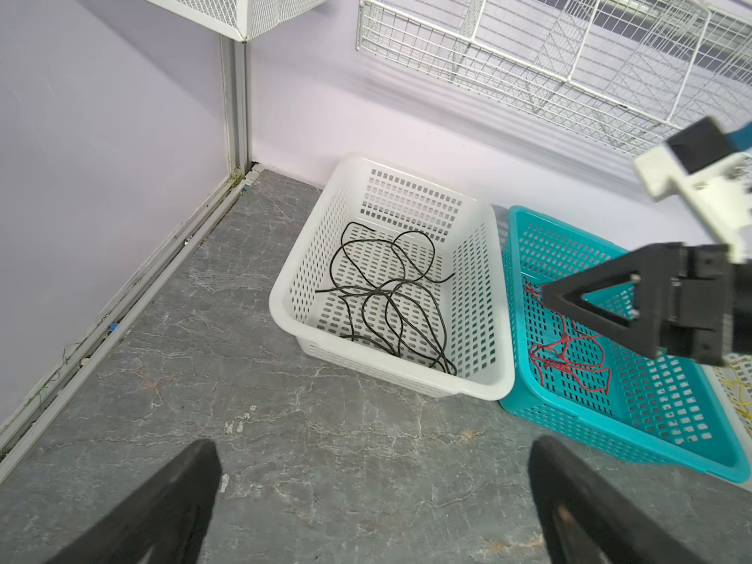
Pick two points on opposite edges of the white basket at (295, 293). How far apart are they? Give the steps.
Real size ~ 26.5 cm
Edge pixels: (295, 242), (508, 314)
Size in pixels = sqrt((508 - 295)**2 + (314 - 242)**2) = 225 px
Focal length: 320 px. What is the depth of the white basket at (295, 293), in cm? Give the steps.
Distance from the camera = focal length * real size / size in pixels = 320 * 26.5 / 225 = 37.7 cm
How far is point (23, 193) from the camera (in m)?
0.275
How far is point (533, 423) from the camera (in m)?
0.422
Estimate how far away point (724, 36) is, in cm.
38.8
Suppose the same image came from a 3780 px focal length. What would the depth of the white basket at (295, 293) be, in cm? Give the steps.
Distance from the camera = focal length * real size / size in pixels = 3780 * 26.5 / 225 = 445.2 cm
